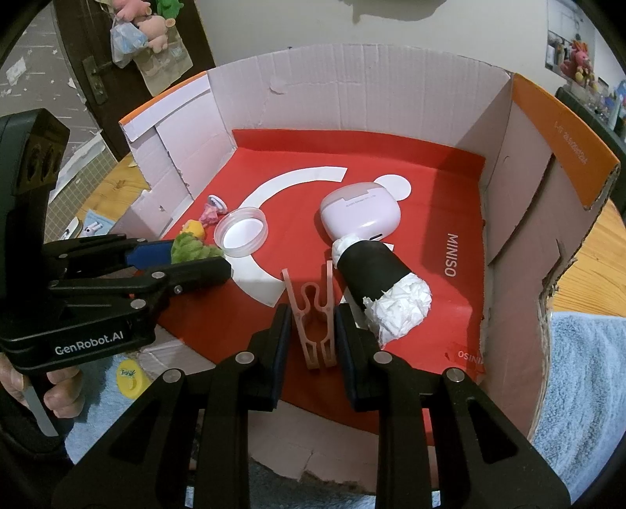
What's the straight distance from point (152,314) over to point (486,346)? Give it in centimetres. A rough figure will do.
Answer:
About 16 centimetres.
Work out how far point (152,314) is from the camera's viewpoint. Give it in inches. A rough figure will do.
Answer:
Roughly 3 inches from the viewpoint.
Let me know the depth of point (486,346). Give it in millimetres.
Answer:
I'd say 97 millimetres.
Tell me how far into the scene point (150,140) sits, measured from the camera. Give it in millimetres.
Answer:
About 160 millimetres.
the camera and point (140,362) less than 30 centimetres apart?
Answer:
yep
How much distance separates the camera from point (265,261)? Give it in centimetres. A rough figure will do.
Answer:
16 centimetres from the camera.
